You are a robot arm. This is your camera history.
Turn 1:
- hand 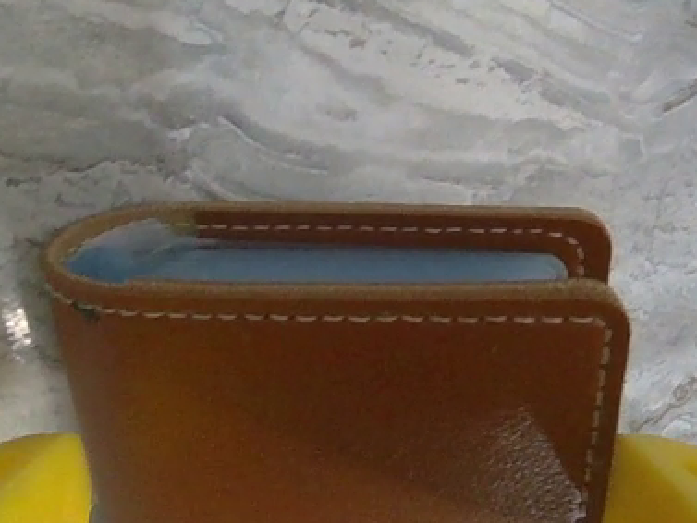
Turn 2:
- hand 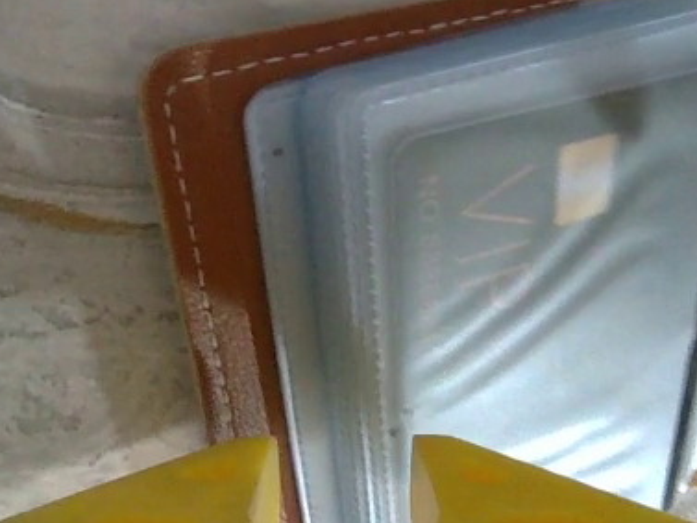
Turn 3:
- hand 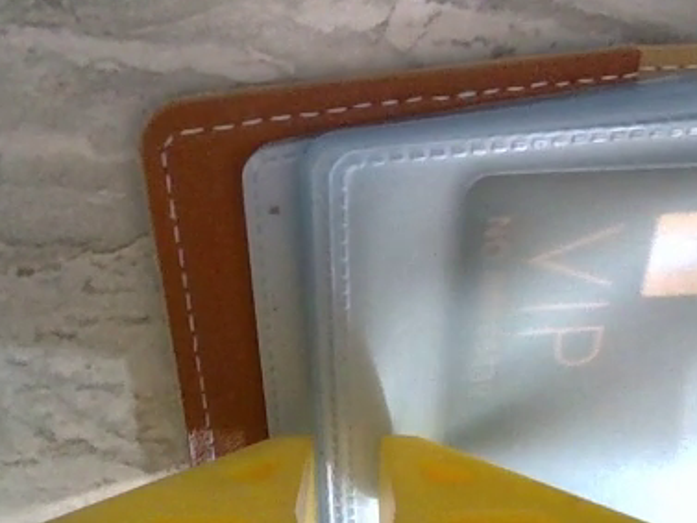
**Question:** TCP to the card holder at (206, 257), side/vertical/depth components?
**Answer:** Left by 15 millimeters, then up by 32 millimeters, then forward by 1 millimeter.

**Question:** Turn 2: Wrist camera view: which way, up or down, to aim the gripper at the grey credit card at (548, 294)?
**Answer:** Up.

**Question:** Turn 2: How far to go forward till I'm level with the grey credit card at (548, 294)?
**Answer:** About 14 millimeters.

